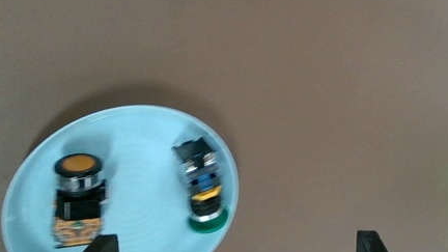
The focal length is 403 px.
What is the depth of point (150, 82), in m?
0.328
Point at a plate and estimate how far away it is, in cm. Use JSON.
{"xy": [154, 235], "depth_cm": 36.9}
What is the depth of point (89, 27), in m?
0.297
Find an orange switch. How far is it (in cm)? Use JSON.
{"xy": [79, 198], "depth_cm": 30.5}
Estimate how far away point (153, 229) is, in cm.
36.7
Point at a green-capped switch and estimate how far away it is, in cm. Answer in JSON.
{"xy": [203, 183], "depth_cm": 33.4}
